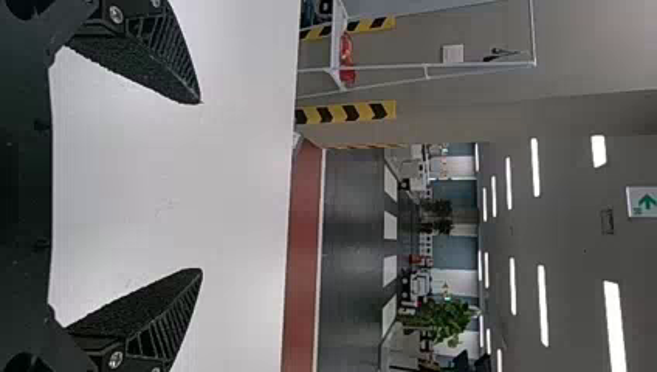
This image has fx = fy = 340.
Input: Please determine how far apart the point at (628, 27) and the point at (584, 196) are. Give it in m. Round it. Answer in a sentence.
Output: Measured in 3D, the distance from the point at (628, 27) to the point at (584, 196) is 2.7 meters.
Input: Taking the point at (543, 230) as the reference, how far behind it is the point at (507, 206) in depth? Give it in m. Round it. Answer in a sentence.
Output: The depth gap between the point at (543, 230) and the farther point at (507, 206) is 2.9 meters.
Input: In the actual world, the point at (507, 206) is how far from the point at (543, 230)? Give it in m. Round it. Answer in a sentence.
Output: Measured in 3D, the distance from the point at (507, 206) to the point at (543, 230) is 3.0 meters.
